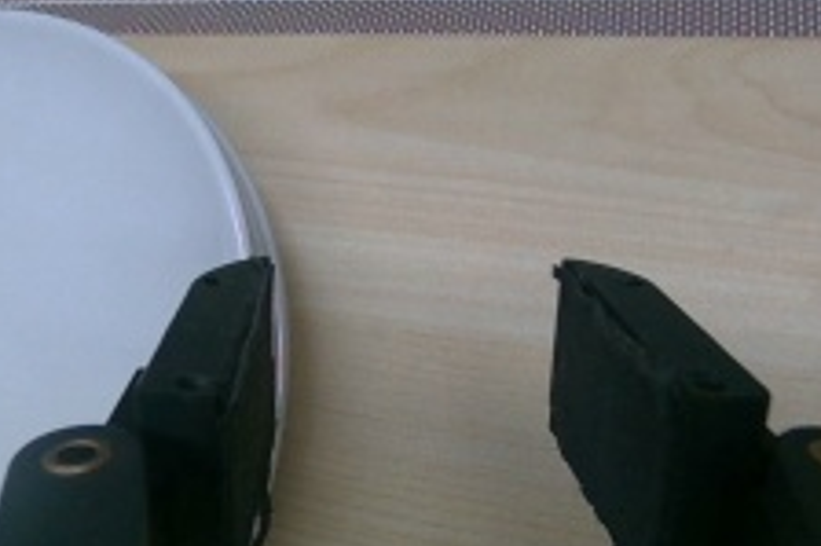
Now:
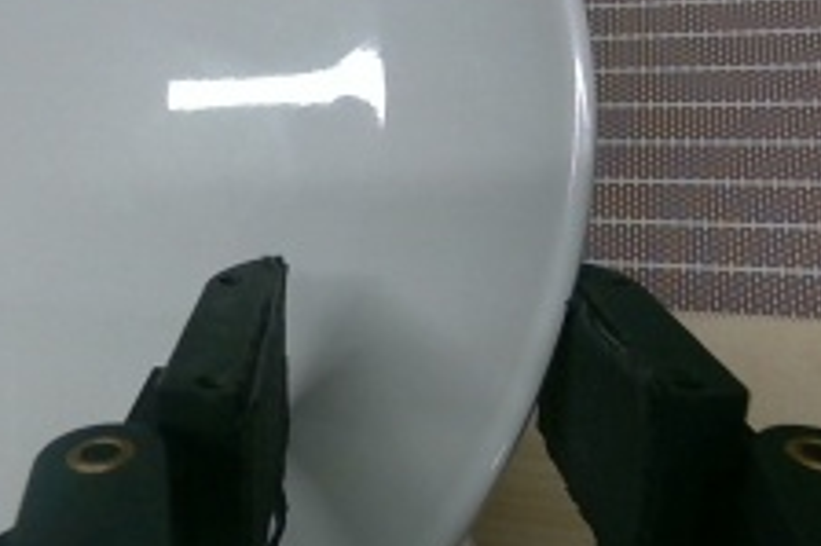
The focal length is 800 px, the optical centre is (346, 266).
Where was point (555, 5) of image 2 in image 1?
out of view
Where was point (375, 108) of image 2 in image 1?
out of view
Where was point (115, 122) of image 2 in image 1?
out of view
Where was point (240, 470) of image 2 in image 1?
on the gripper
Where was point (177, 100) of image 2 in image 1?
out of view
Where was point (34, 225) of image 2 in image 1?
out of view
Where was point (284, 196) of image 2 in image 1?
out of view
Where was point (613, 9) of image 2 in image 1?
out of view
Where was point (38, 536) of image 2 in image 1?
on the gripper
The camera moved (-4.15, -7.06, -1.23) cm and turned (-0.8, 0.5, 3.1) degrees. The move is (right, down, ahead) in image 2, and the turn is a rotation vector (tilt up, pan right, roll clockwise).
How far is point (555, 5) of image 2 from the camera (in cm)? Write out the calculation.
Match in image 1: out of view, so can't triangulate
Depth ≈ 9.4 cm
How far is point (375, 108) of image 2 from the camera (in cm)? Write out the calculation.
Match in image 1: out of view, so can't triangulate
Depth ≈ 11.6 cm
